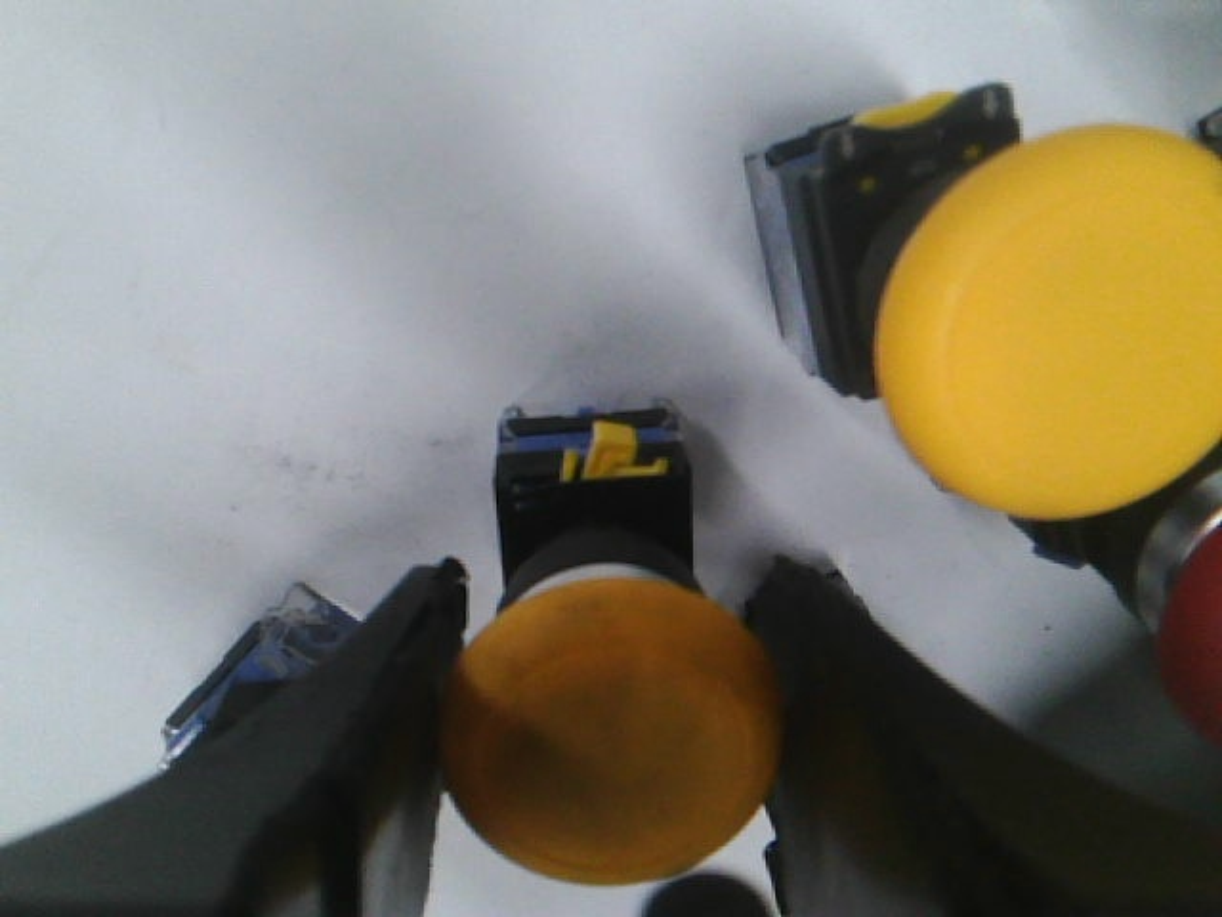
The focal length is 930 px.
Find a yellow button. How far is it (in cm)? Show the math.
Position in the image: (1051, 339)
Edge pixels: (1049, 136), (1049, 518)
Size in the image = 518 - 136 = 382 px
Physical size ≈ 3.7 cm
Depth = focal length · physical size / size in the image = 930 · 3.7 / 382 = 9.0 cm
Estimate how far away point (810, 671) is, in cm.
10.4
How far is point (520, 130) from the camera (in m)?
0.150
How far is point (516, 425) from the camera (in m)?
0.158
